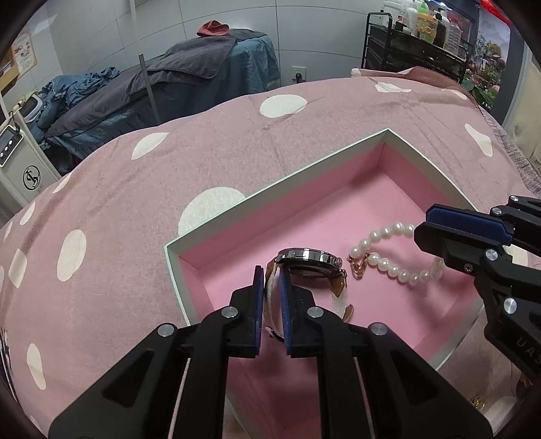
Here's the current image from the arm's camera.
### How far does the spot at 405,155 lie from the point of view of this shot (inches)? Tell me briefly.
Seen from the camera, the spot at 405,155 lies at a depth of 5.5 in.

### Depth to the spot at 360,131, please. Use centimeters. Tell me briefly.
The distance between the lens and the spot at 360,131 is 21.3 cm.

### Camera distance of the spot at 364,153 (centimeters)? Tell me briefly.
The distance from the camera to the spot at 364,153 is 15.4 cm.

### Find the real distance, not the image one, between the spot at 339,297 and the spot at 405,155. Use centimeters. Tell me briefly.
The 3D distance between the spot at 339,297 and the spot at 405,155 comes to 12.6 cm.

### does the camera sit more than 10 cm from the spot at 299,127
Yes

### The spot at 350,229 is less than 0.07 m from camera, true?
No

